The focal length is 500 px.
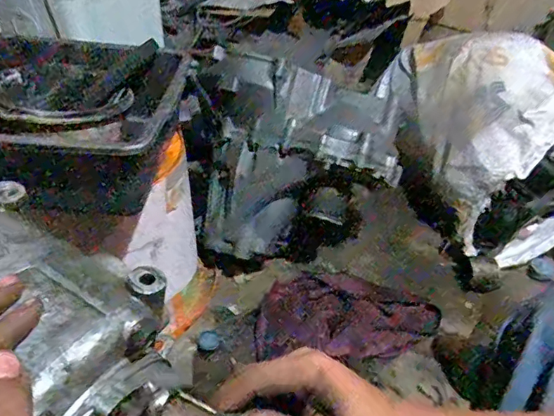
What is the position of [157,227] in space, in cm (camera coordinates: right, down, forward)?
(-18.5, 3.0, 77.1)

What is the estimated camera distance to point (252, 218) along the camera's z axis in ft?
3.345

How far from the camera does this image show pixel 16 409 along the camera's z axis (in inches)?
8.54

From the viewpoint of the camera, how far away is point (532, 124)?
1.074 meters

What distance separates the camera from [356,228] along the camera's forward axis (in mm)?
1014

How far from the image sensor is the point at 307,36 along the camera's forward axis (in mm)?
1353

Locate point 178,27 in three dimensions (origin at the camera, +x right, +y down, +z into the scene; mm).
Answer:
(-267, -490, 1351)

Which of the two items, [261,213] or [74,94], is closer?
[74,94]

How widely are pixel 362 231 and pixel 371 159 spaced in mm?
180

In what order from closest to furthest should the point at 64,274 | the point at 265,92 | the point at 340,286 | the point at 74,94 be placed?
the point at 64,274 → the point at 74,94 → the point at 265,92 → the point at 340,286

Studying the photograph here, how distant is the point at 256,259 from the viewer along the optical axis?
104.4 cm

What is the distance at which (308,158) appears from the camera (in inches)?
37.19

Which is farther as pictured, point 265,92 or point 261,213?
point 261,213

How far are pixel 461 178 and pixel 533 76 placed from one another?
29.1cm

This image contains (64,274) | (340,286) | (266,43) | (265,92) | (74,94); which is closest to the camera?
(64,274)

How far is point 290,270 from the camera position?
1.039 meters

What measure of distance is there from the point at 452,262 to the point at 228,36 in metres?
0.814

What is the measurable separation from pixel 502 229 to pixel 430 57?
18.34 inches

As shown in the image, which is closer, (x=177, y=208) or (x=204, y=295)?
(x=177, y=208)

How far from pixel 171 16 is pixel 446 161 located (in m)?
0.813

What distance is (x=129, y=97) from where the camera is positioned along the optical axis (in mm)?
772

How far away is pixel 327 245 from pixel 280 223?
4.12 inches

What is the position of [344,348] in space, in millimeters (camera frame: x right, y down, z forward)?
(128, 268, 950)
